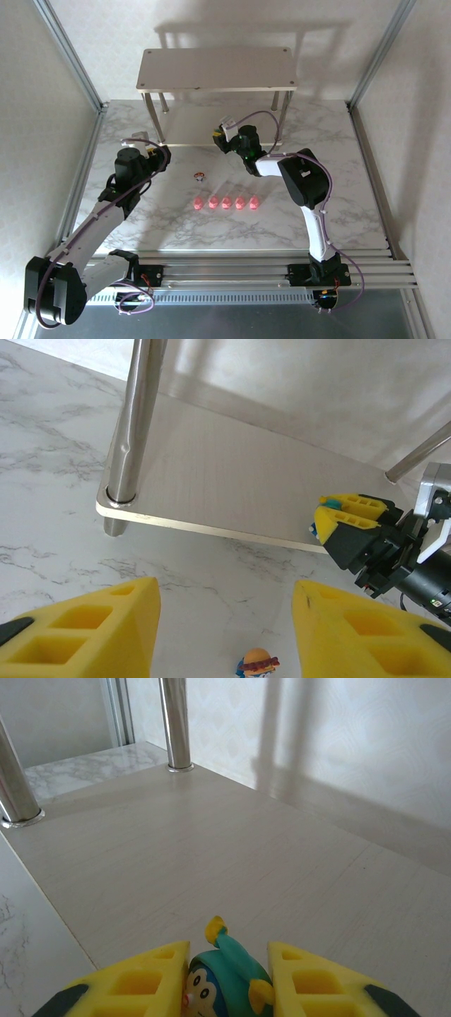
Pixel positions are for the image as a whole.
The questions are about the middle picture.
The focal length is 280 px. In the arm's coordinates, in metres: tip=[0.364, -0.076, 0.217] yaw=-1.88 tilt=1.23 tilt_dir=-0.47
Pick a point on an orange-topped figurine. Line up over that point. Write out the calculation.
Orange-topped figurine: pixel (258, 665)
Where the gripper would land: (133, 674)
Offset right in the image ~ 0.103 m
Offset up in the image ~ 0.010 m
Image right, in the arm's axes = (cos(yaw), sin(yaw)) = (cos(-1.88), sin(-1.88)) = (-0.304, -0.953)
Image up, in the arm's axes = (-sin(yaw), cos(yaw)) = (0.953, -0.304)
Move = offset right * image right + offset up * image up = 0.103 * (-0.304, -0.953) + 0.010 * (0.953, -0.304) = (-0.022, -0.101) m
Goal = tip + move = (0.364, -0.076) + (-0.022, -0.101) = (0.342, -0.177) m
Length of the move = sqrt((-0.022)**2 + (-0.101)**2) = 0.103 m
Lined up before moving (within 0.02 m)? 0.103 >= 0.02, so no
